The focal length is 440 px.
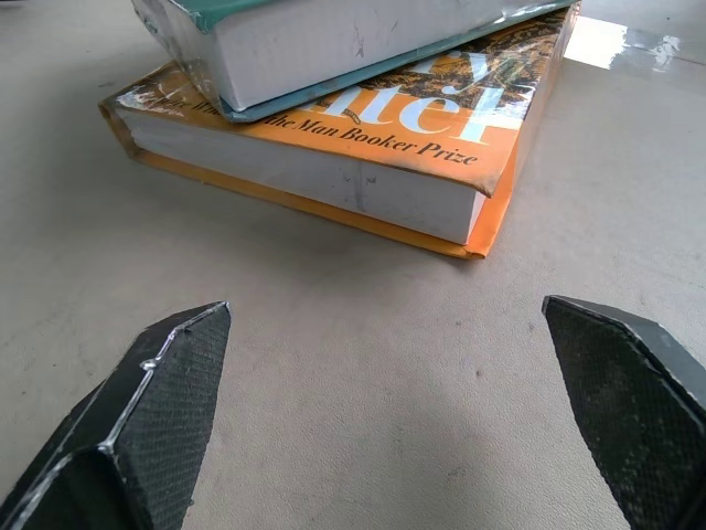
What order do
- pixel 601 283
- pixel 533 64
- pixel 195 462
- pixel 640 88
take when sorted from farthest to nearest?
1. pixel 640 88
2. pixel 533 64
3. pixel 601 283
4. pixel 195 462

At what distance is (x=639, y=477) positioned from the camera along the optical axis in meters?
0.068

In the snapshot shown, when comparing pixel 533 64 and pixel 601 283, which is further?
pixel 533 64

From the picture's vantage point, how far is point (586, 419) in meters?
0.083

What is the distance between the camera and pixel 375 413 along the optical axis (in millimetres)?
117

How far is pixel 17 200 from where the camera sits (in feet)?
0.623

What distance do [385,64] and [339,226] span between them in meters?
0.065

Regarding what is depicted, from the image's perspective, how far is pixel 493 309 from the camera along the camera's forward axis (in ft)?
0.448

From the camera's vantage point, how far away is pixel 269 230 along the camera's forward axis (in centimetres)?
16.4

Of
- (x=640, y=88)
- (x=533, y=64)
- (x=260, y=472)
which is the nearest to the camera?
(x=260, y=472)

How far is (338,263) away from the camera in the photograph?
0.497ft

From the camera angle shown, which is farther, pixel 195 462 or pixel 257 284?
pixel 257 284

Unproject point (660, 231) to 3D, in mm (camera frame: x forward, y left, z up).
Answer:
(154, -112, 12)

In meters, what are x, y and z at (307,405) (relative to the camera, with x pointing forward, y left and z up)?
(0.120, 0.011, -0.039)

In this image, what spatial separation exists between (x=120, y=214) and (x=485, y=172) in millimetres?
144

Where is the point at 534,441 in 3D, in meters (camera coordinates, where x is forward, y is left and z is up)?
(0.110, -0.047, -0.045)

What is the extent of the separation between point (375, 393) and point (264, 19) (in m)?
0.117

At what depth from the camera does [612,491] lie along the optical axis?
2.95 inches

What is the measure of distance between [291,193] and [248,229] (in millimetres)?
21

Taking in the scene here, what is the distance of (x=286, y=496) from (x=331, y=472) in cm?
1.2

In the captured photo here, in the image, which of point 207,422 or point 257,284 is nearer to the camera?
point 207,422

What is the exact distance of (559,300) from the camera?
0.095 metres

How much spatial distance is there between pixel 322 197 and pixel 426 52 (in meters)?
0.072
